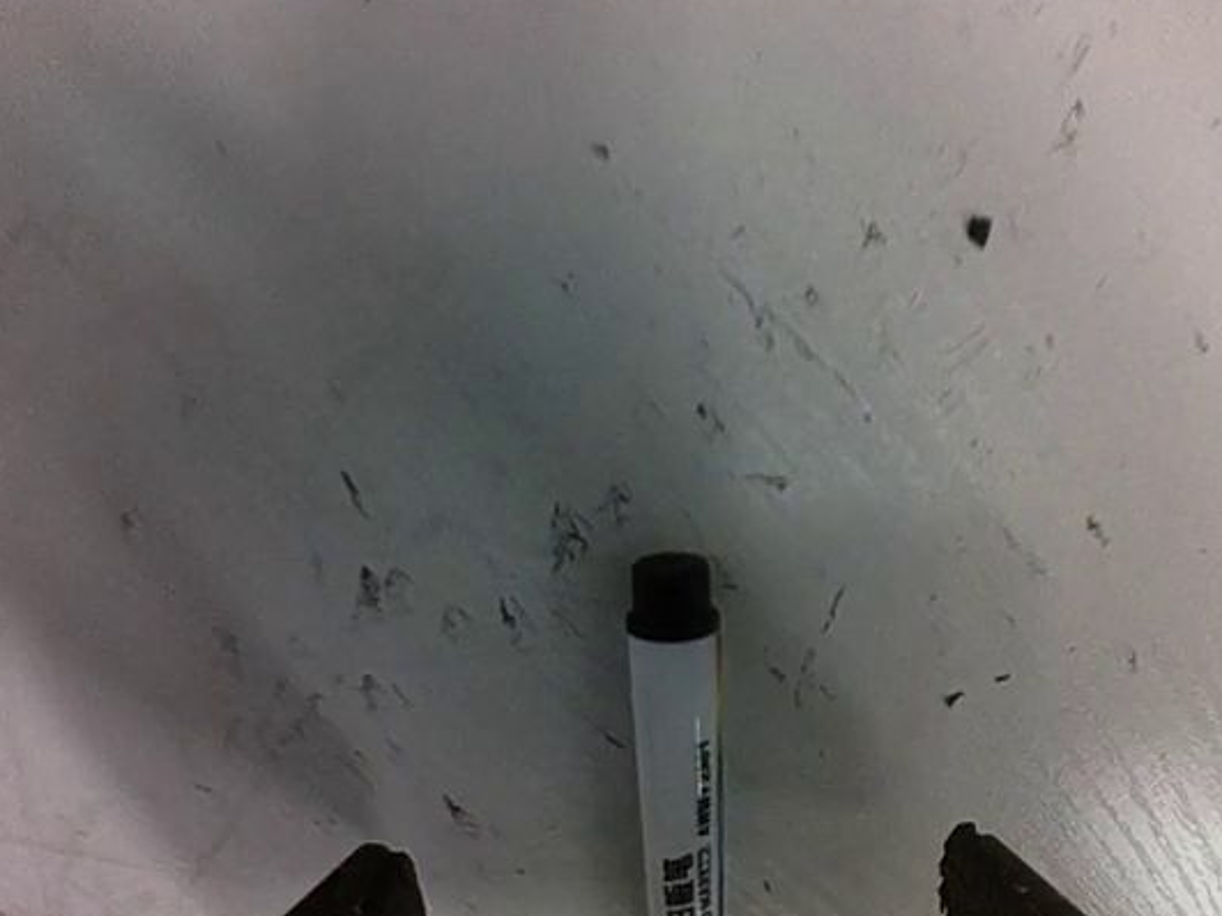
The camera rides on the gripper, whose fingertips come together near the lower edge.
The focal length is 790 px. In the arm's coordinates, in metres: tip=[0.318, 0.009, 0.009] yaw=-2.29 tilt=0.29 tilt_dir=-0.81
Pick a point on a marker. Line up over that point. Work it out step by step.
Marker: pixel (673, 617)
Spot straight below the gripper: (690, 863)
Error right in the picture ≈ -0.002 m
Error up in the picture ≈ 0.037 m
Picture right, in the arm's axes = (cos(yaw), sin(yaw)) = (cos(-2.29), sin(-2.29)) = (-0.659, -0.752)
Picture up, in the arm's axes = (-sin(yaw), cos(yaw)) = (0.752, -0.659)
Move = error right × picture right + error up × picture up = -0.002 × (-0.659, -0.752) + 0.037 × (0.752, -0.659) = (0.029, -0.023) m
Goal = tip + move = (0.318, 0.009) + (0.029, -0.023) = (0.347, -0.014) m
Length of the move = √(0.029² + (-0.023)²) = 0.037 m
Lined up before moving (within 0.02 m)? 0.037 ≥ 0.02, so no
